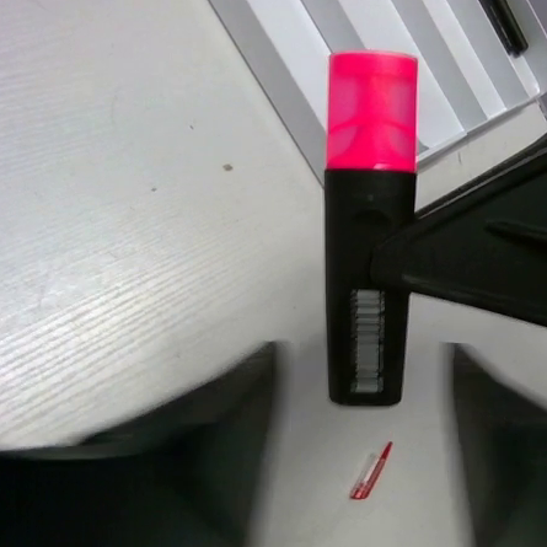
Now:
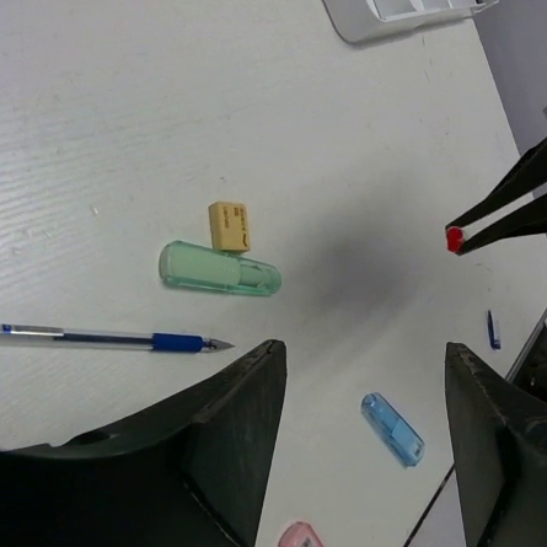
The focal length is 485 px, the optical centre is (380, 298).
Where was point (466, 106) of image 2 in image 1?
hidden
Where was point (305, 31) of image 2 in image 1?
[285, 214]
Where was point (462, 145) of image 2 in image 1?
hidden
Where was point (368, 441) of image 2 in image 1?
out of view
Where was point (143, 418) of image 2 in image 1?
on the gripper
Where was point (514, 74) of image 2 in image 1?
out of view
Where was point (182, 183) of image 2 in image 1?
hidden
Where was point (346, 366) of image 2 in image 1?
out of view
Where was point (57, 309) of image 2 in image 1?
out of view
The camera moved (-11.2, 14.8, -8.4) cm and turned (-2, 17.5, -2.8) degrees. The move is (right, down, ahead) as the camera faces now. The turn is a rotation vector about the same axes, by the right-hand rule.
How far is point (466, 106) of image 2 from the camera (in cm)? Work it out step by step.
Same point in image 1: hidden, so can't triangulate
Depth ≈ 62.6 cm
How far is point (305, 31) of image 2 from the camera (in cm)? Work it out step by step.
Same point in image 1: (285, 214)
Lens distortion: small
Without the rotation = (285, 214) rotated by (2, -17.5, 2.8) degrees = (120, 176)
Shift in x = 120 − 305 = -185 px
Pixels from centre = 120 − 380 = -260 px
Depth = (focal length × move right − pixels from centre × move ahead) / shift = (485 × (-11.2) − (-260) × (-8.4)) / (-185) = (-5432 − 2184) / (-185) = -7616 / (-185) = 41.2 cm
